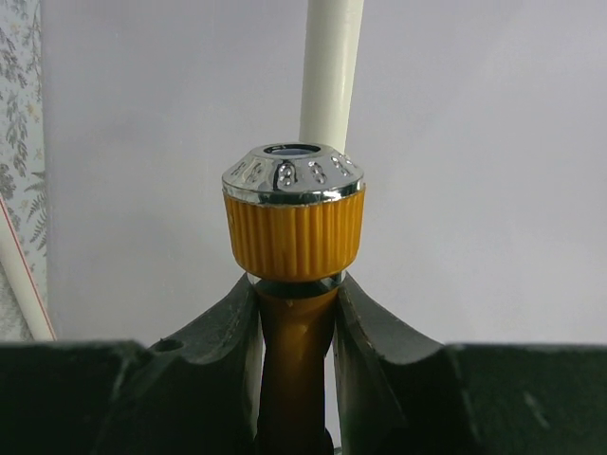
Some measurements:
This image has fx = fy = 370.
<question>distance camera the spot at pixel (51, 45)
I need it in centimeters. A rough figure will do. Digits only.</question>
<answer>52</answer>
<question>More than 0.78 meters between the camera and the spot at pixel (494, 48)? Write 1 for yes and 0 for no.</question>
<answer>0</answer>
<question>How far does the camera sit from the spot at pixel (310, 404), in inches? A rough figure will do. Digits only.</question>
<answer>5</answer>
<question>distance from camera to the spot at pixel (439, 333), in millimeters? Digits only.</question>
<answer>599</answer>
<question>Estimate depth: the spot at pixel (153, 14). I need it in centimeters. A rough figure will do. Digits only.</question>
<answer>51</answer>
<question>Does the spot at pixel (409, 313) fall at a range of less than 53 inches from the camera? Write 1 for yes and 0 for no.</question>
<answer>1</answer>
